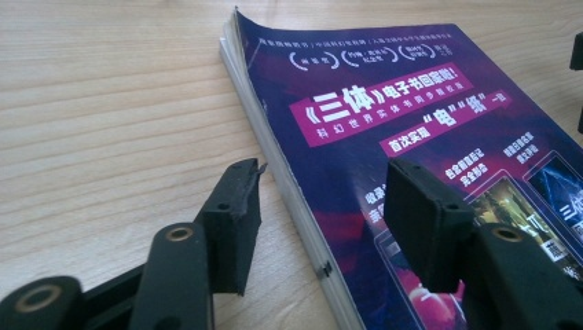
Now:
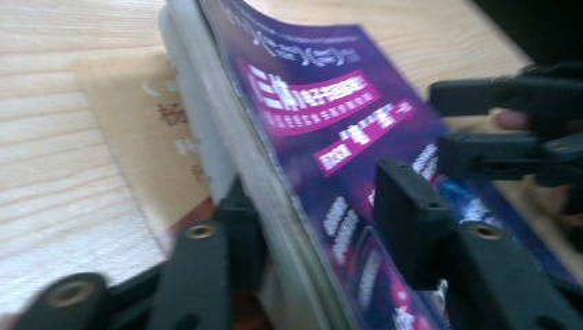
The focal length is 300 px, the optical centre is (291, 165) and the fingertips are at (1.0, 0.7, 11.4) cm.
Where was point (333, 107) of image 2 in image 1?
[419, 95]
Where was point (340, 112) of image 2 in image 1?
[427, 98]
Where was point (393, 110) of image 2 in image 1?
[487, 99]
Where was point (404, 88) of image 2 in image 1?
[501, 80]
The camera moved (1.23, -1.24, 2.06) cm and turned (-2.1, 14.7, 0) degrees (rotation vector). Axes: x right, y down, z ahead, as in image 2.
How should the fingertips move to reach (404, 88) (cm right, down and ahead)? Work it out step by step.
In image 1: (501, 80)
Lens distortion: small
With the camera's turn undone = (501, 80) rotated by (2.1, -14.7, 0) degrees = (403, 80)
Disparity in y = 80 - 88 = -8 px, too small to triangulate
Depth by eye ~ 20.5 cm
Right of the camera = (x - centre x) * depth / focal length = (404 - 291) * 20.5 / 300 = 7.7 cm
Down from the camera = (y - centre y) * depth / focal length = (88 - 165) * 20.5 / 300 = -5.3 cm
From the fingertips = (right, down, depth) - fingertips = (7.7, -5.3, 20.5) - (1.0, 0.7, 11.4) = (6.7, -6.0, 9.1) cm
Would the fingertips close on that exact spot? no
